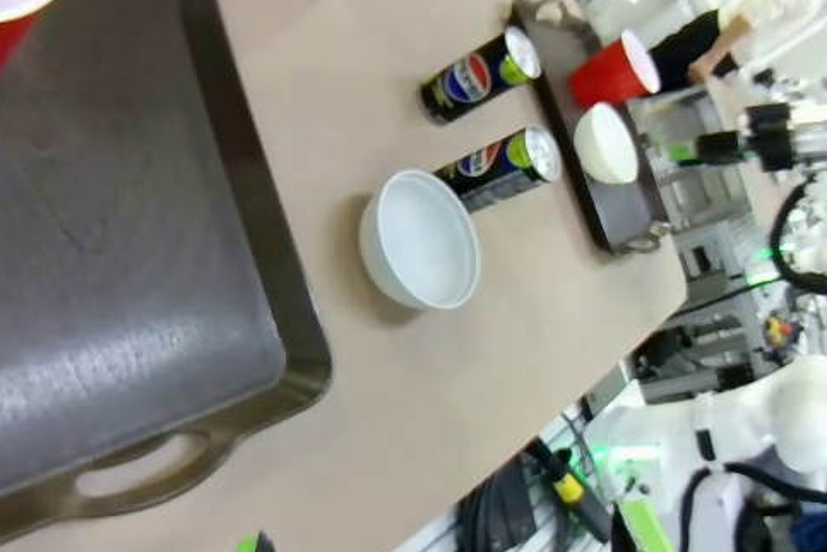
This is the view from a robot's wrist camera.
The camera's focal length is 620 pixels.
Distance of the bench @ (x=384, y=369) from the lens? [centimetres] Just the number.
49.3
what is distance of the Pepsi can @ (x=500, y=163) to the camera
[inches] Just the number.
19.9
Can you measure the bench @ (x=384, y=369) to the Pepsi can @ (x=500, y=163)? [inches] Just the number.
7.7
